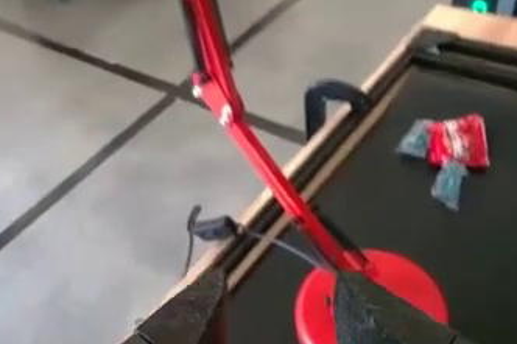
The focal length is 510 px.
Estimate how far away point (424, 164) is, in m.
0.642
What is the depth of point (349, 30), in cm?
249.3
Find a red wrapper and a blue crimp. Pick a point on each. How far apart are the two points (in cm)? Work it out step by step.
Red wrapper: pixel (457, 143), depth ≈ 63.3 cm
Blue crimp: pixel (446, 190), depth ≈ 60.1 cm
Gap in the image plane ≈ 6.6 cm
Depth gap = 63.3 − 60.1 = 3.2 cm
Distance = √(gap in the image plane² + depth gap²) = √(6.6² + 3.2²) = 7.3 cm
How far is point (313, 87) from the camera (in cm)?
73.2
